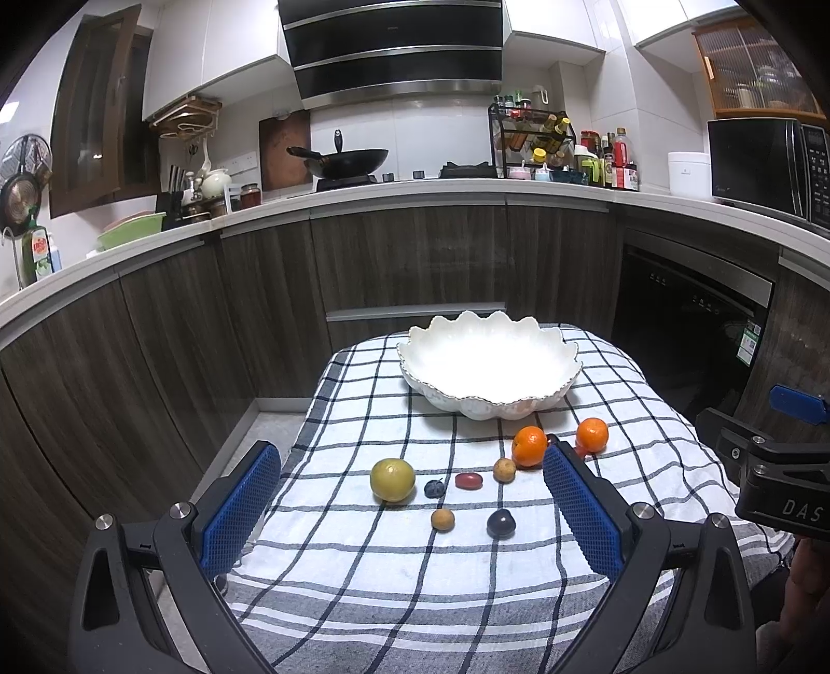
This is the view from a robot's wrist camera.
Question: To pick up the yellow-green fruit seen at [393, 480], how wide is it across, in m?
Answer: 0.046 metres

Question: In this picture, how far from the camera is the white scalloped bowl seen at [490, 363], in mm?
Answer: 543 millimetres

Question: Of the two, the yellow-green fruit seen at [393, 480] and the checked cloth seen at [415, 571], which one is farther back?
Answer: the yellow-green fruit

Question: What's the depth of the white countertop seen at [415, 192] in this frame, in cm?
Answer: 79.5 centimetres

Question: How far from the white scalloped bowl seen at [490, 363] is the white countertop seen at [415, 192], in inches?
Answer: 21.1 inches

